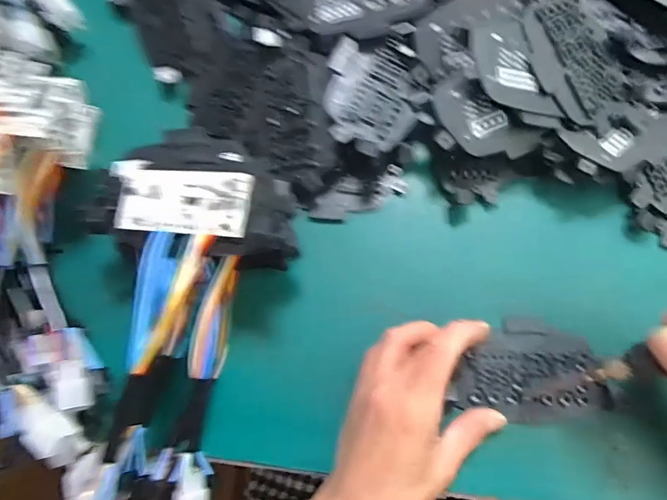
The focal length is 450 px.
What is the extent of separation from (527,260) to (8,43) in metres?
0.392

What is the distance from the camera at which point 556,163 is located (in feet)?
1.002

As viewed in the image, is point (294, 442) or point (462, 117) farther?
point (294, 442)

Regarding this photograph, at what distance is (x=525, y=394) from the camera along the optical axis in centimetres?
28.7

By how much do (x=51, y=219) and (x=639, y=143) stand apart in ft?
1.401

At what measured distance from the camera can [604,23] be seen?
0.999ft

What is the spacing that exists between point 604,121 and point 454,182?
0.364 feet

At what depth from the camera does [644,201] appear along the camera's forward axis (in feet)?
0.990

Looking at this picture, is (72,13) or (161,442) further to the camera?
(72,13)

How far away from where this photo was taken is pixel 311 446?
33.6cm

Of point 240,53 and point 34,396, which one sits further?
point 240,53

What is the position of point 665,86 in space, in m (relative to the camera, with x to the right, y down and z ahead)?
(0.239, -0.118, 0.298)

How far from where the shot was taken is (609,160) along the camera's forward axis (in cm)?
28.9

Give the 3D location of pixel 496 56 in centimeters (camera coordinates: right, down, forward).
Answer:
(10.9, -12.8, 29.1)

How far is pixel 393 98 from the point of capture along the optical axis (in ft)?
1.065

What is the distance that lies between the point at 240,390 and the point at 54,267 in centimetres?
15.3

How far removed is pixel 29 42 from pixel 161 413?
0.287 metres

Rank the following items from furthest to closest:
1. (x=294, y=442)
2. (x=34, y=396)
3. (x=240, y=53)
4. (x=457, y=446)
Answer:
(x=240, y=53) > (x=294, y=442) > (x=34, y=396) > (x=457, y=446)

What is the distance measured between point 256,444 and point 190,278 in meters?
0.133

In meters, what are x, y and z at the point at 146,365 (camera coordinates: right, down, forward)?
(-0.100, 0.063, 0.259)

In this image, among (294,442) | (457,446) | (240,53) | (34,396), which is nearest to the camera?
(457,446)

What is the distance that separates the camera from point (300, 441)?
334mm

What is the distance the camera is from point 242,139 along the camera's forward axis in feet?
1.131
